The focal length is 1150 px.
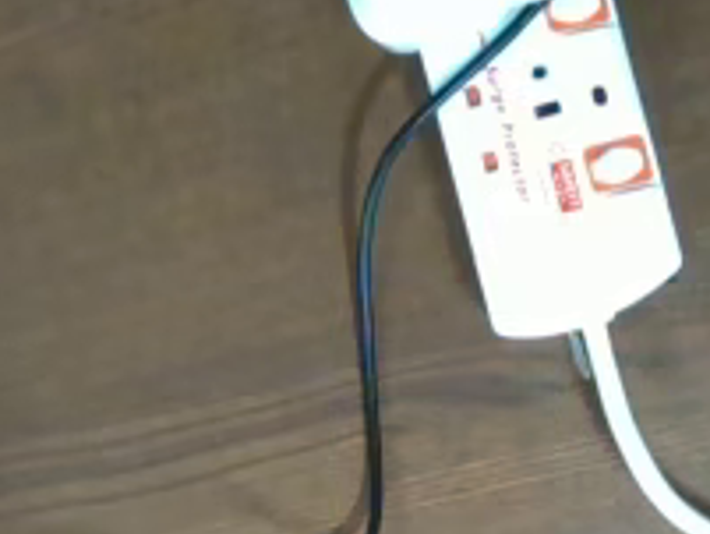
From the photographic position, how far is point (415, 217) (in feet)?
1.357

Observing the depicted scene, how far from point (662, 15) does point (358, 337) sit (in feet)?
0.509

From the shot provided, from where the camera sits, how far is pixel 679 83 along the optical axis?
1.306 feet

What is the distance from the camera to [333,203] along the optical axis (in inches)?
16.43

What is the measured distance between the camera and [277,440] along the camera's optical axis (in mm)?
424

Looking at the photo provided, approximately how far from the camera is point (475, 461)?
1.357ft

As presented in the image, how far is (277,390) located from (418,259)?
71 millimetres

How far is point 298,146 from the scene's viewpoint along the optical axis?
1.373ft

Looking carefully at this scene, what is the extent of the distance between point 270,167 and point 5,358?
12.7cm

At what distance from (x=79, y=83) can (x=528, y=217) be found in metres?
0.177

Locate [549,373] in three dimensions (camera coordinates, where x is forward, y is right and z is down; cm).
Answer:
(40.9, 6.8, 3.7)

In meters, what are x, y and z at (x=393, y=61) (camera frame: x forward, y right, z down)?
(0.412, 0.014, -0.074)

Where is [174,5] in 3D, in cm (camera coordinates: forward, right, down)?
(42.3, -6.7, -9.7)

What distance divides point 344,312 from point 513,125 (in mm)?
93

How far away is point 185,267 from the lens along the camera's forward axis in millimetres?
426

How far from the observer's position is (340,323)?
1.373ft

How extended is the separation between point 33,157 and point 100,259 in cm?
4.7

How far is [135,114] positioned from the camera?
16.82 inches
